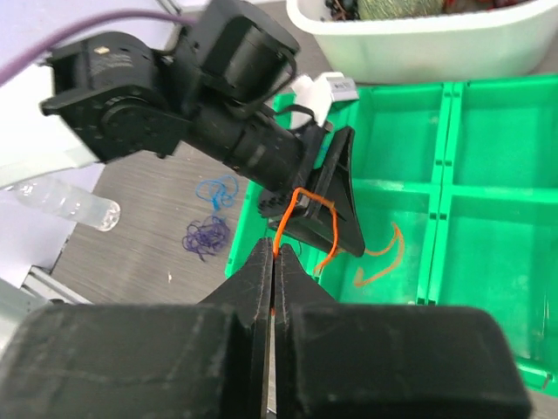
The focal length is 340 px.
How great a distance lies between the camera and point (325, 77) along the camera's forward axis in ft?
1.090

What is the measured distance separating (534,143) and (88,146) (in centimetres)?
47.1

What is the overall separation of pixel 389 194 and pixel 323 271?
117mm

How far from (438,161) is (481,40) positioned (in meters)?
0.139

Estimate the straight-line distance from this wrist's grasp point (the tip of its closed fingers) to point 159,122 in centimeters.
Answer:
13.6

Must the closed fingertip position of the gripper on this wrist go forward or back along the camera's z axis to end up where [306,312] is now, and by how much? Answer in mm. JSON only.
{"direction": "back", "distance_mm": 113}

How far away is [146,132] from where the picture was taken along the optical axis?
23.3 centimetres

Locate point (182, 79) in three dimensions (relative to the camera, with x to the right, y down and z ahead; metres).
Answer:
(-0.070, -0.093, 0.245)

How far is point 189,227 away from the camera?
1.970 ft

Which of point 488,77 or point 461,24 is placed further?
point 488,77

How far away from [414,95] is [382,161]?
97mm

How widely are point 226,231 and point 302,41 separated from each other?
38.4 cm

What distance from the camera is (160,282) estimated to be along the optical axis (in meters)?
0.586

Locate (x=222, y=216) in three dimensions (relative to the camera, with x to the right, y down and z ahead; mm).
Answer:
(-97, 12, 578)

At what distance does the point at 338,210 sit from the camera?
12.42 inches

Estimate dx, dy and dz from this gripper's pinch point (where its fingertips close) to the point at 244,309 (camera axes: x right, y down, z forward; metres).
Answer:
(-0.005, 0.005, -0.072)

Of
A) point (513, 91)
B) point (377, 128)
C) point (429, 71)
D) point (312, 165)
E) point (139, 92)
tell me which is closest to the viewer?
point (139, 92)

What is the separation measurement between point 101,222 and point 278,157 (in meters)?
0.516

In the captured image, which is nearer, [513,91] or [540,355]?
[540,355]

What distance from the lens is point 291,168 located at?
11.73 inches

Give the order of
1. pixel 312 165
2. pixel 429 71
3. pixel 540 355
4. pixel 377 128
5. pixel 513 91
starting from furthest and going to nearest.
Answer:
pixel 377 128
pixel 429 71
pixel 513 91
pixel 540 355
pixel 312 165

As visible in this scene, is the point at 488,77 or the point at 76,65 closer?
the point at 76,65

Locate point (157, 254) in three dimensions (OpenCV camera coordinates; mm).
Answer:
(-221, 81, 612)

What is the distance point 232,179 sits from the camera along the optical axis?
597mm

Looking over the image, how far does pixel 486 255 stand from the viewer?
388mm

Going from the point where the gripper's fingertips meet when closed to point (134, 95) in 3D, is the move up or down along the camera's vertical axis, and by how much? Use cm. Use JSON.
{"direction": "up", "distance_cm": 9.0}

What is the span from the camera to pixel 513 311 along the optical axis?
36.0cm
